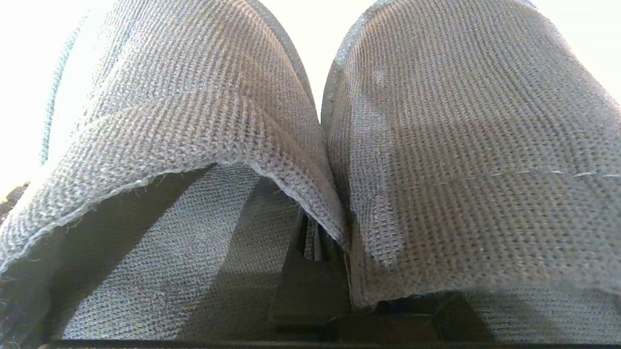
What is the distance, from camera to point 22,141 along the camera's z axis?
17.05 inches

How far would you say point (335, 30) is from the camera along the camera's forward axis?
0.38 meters

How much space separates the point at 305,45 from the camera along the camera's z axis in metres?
0.38

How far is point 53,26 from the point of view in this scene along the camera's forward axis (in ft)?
1.25

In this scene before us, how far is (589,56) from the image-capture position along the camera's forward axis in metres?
0.38
